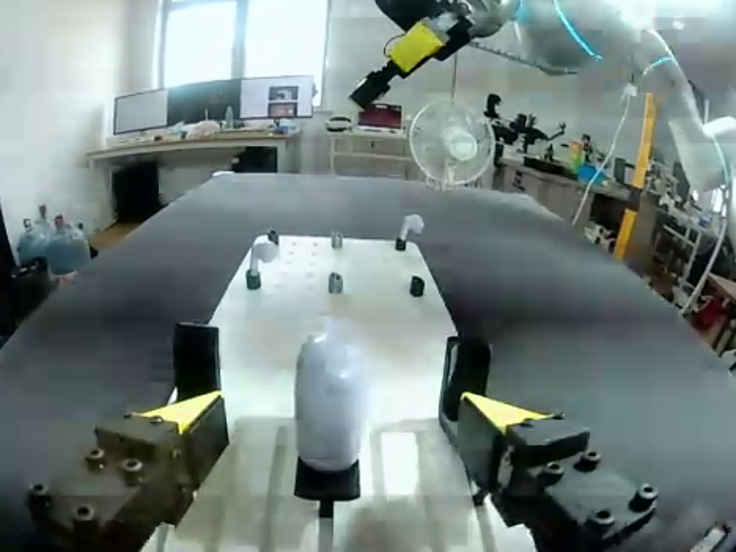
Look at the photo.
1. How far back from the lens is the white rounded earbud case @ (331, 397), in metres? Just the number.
0.088
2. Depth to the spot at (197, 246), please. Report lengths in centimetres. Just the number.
30.3
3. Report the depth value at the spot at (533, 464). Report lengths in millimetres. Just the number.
63
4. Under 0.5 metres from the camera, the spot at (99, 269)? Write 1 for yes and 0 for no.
1
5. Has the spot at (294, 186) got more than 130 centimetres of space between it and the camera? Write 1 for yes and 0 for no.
0
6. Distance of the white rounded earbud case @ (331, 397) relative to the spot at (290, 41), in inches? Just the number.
118.8
